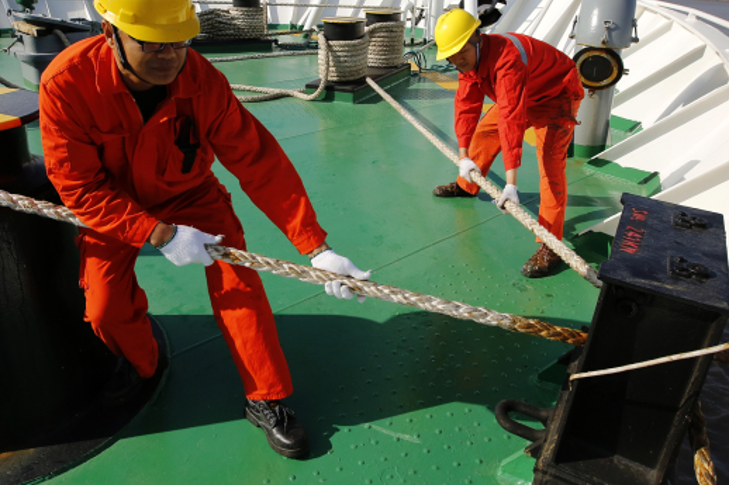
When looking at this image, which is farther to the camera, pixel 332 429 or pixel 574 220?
pixel 574 220

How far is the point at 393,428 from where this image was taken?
7.77ft

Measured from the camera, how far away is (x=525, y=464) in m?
2.19

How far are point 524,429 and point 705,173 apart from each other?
8.30ft

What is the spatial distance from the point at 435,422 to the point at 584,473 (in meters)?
0.59

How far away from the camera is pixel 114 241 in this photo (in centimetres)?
203

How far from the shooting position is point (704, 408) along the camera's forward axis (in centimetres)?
357

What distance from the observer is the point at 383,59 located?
25.0ft

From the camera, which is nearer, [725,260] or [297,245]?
[725,260]

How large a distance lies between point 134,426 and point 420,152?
12.1ft

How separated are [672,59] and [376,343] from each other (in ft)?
18.2

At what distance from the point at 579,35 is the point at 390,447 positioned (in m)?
3.98

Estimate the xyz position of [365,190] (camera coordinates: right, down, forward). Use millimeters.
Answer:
(2, -391, 4534)

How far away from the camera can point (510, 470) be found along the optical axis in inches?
85.8

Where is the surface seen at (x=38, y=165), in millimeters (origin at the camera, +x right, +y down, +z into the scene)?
(-1115, -266, 2057)

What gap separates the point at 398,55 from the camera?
7.74 m

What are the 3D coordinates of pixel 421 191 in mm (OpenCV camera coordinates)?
(415, -381, 4556)

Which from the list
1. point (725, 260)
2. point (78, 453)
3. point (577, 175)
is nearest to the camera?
point (725, 260)

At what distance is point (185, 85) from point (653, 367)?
163 cm

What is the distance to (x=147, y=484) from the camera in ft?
6.77

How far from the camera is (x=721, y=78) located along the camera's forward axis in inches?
238

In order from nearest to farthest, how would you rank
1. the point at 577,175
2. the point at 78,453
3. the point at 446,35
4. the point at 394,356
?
the point at 78,453, the point at 394,356, the point at 446,35, the point at 577,175

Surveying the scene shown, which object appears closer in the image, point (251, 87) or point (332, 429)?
point (332, 429)
